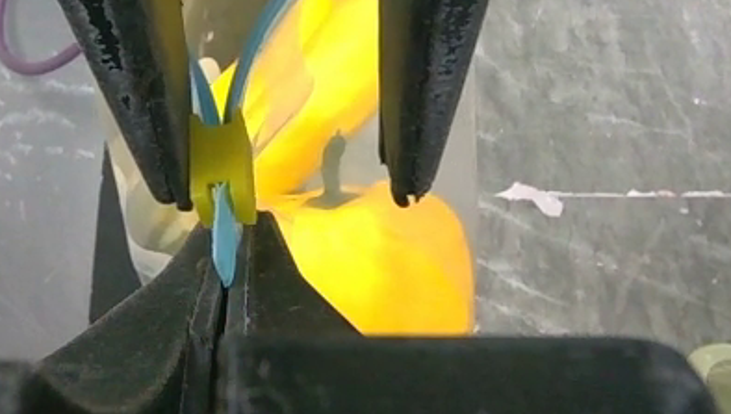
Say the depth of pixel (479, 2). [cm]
Around 9.0 cm.

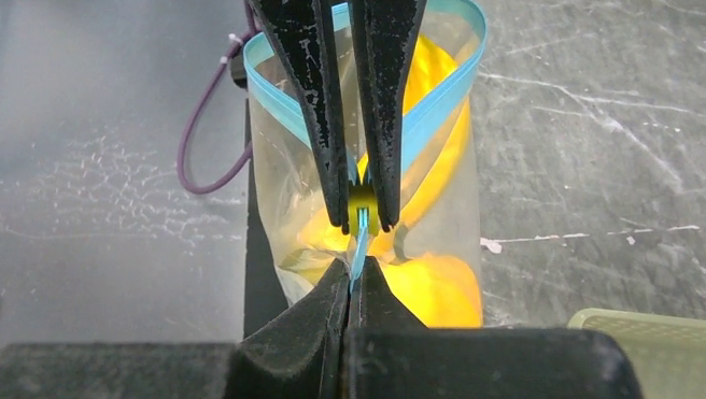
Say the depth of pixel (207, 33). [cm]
Around 58.7 cm.

